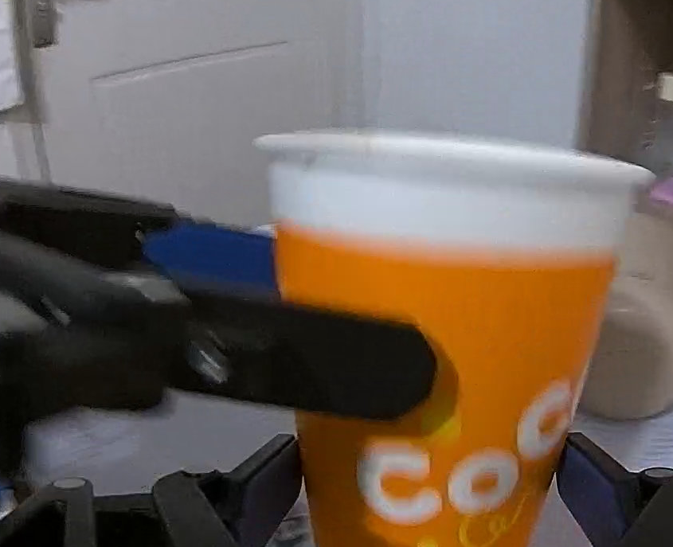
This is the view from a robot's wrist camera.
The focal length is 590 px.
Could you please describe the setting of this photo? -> It looks like an indoor room with a white panelled door in the background.
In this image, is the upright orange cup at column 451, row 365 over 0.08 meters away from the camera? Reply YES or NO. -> YES
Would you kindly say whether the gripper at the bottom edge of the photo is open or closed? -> Open, with its fingers apart
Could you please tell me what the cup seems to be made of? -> Paper, by the look of it
